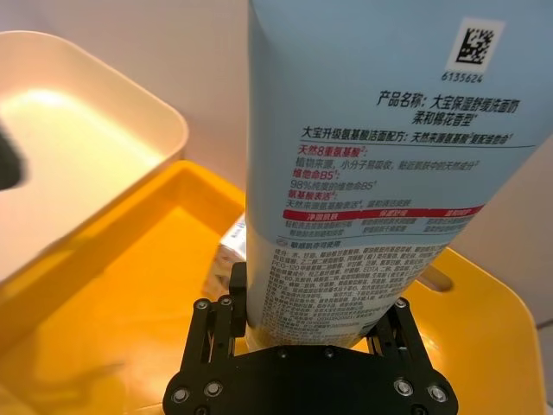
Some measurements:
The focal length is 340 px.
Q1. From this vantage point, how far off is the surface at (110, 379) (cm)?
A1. 28.0 cm.

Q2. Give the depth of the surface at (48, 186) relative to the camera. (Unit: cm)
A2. 36.8 cm.

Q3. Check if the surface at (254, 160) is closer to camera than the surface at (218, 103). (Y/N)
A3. Y.

